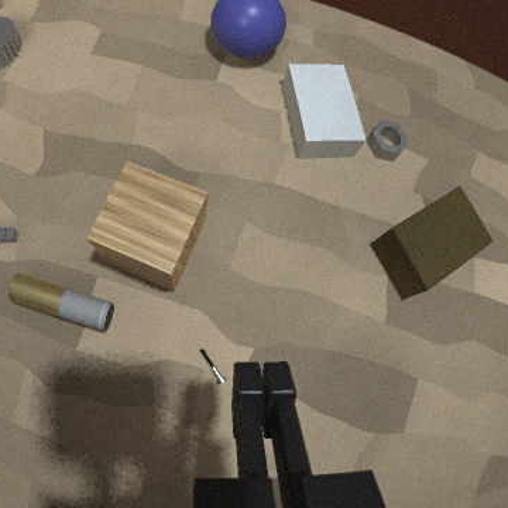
Prompt: Q: how far are the fingertips from the battery?
(A) 15.1 centimetres
(B) 4.8 centimetres
(C) 8.5 centimetres
(D) 2.7 centimetres
Response: A

Prompt: do i go right to grab the nut at (392, 136)?
(A) Yes
(B) No
Response: A

Prompt: is it lined up with the bolt at (213, 367) within 4.3 centimetres or not
(A) No
(B) Yes
Response: A

Prompt: Could you tell me how far to the left or right the block at (322, 112) is from the fingers?
(A) left: 6.0 centimetres
(B) right: 6.0 centimetres
Response: B

Prompt: Tell me whether the cube at (150, 225) is left or right of the end effector.
(A) right
(B) left
Response: B

